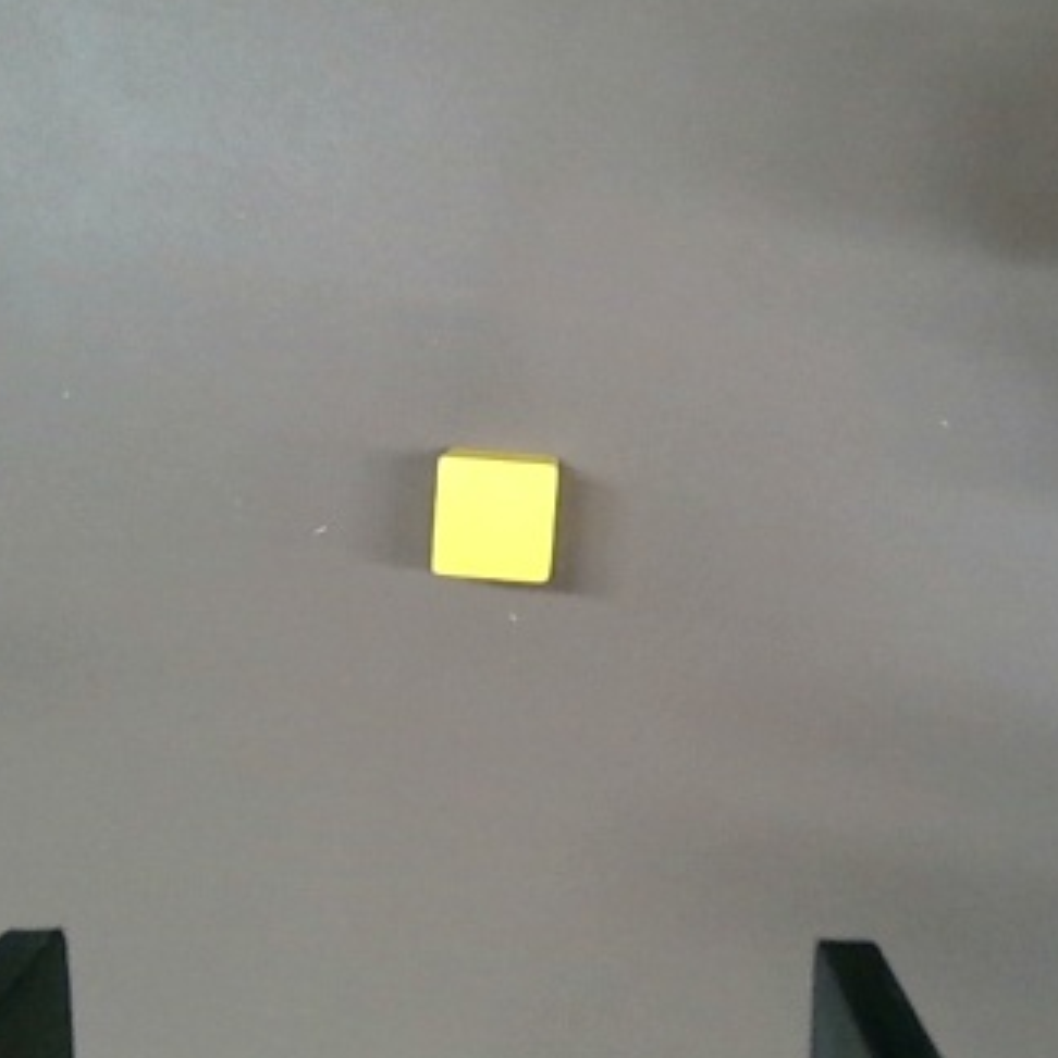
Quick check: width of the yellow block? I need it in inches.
2.0in
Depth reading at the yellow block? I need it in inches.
20.8in
